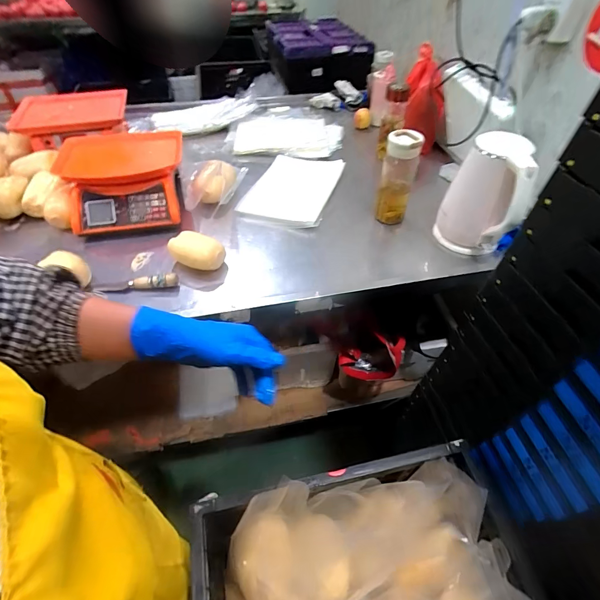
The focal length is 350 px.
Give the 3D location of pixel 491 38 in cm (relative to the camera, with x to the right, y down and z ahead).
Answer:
(49.6, -67.6, 89.3)

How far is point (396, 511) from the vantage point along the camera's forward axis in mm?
462

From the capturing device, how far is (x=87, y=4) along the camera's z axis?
68.05 inches

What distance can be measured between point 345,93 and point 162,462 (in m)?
1.502

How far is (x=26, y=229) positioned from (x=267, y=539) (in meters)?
0.860

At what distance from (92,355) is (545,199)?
1.641ft

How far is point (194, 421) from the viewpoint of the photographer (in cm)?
107.6

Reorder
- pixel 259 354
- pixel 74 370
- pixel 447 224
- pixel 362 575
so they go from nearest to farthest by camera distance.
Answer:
pixel 259 354 → pixel 362 575 → pixel 447 224 → pixel 74 370

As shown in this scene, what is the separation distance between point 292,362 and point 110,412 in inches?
27.87

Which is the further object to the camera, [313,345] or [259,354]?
[313,345]

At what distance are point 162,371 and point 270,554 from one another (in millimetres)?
974

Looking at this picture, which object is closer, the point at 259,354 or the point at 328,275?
the point at 259,354

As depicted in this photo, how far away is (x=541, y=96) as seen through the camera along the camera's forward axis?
0.715 m

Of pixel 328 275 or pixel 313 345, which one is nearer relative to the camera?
pixel 328 275

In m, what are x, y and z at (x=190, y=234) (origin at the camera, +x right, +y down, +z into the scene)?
(-0.234, -0.140, 0.739)

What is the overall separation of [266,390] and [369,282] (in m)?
0.347

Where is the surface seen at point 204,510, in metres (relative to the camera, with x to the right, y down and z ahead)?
(-0.122, 0.269, 0.441)

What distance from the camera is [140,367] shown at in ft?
4.227

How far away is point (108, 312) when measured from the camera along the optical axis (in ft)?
1.214

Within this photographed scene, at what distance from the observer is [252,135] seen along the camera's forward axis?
121.6cm

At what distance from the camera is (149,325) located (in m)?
0.371

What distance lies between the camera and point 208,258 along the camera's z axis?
2.368 feet

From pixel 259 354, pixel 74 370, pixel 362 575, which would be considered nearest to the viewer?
pixel 259 354
